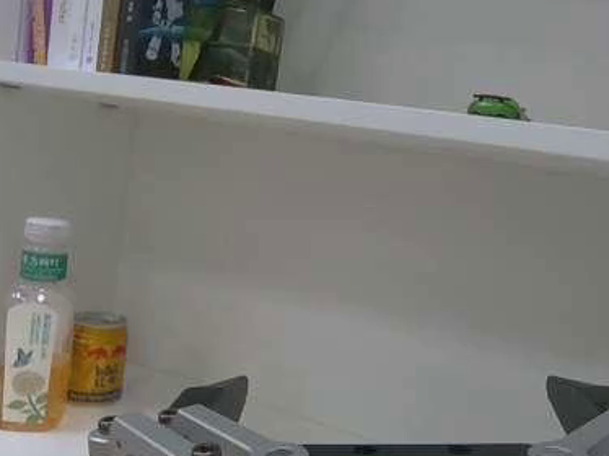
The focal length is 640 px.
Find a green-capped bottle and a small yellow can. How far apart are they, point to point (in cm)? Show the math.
Green-capped bottle: pixel (31, 324), depth ≈ 59.3 cm
Small yellow can: pixel (96, 357), depth ≈ 67.8 cm
Offset in the image plane ≈ 5.2 cm
Depth offset = 67.8 − 59.3 = 8.5 cm
Distance = √(offset in the image plane² + depth offset²) = √(5.2² + 8.5²) = 10.0 cm
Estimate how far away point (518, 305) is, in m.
0.651
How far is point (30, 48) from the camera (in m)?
0.643
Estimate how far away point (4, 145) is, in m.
0.657
